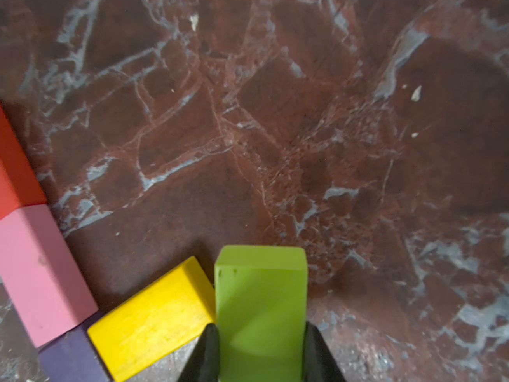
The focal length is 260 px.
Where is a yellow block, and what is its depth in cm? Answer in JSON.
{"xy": [153, 318], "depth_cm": 12.0}
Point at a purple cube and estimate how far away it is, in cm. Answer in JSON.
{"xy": [72, 365], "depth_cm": 12.8}
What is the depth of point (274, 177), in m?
0.121
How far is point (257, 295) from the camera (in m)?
0.086
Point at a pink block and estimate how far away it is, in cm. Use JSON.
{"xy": [35, 274], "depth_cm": 12.7}
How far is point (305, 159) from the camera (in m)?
0.118
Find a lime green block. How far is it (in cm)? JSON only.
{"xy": [259, 299], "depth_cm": 8.6}
